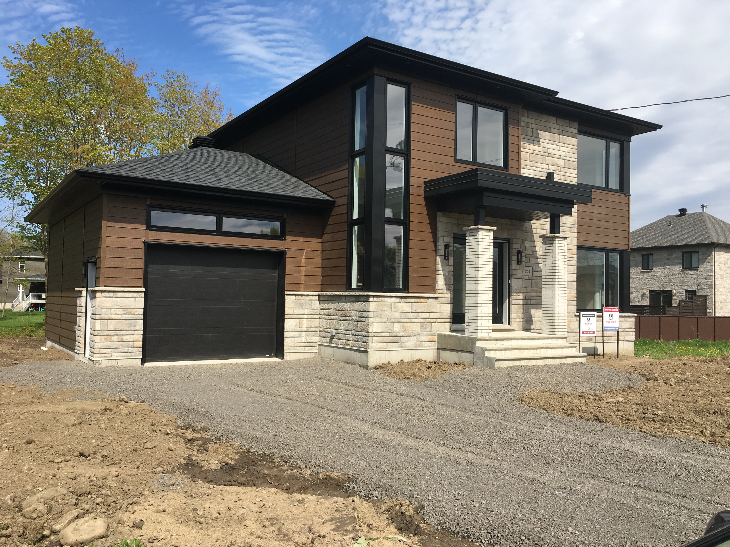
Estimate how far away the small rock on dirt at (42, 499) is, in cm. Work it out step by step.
Edges: (22, 505), (67, 489)
Real size ≈ 33.3 cm
Apparent size = sqrt((67 - 22)^2 + (505 - 489)^2) = 48 px
Focal length ≈ 540 px
Depth = focal length * real size / apparent size = 540 * 33.3 / 48 = 374.6 cm
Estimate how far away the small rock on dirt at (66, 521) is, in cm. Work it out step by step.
Edges: (51, 530), (81, 509)
Real size ≈ 23.8 cm
Apparent size = sqrt((81 - 51)^2 + (530 - 509)^2) = 37 px
Depth = focal length * real size / apparent size = 540 * 23.8 / 37 = 347.4 cm
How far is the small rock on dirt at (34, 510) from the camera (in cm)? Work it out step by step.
Edges: (24, 516), (45, 505)
Real size ≈ 15.9 cm
Apparent size = sqrt((45 - 24)^2 + (516 - 505)^2) = 24 px
Depth = focal length * real size / apparent size = 540 * 15.9 / 24 = 357.8 cm
